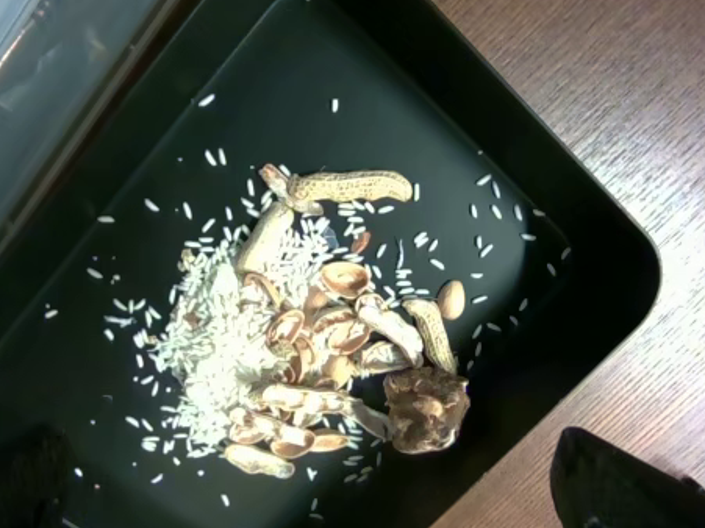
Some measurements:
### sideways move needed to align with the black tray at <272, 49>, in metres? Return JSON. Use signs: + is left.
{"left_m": 0.015}

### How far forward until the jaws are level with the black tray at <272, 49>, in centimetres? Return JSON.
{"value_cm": 14.0}

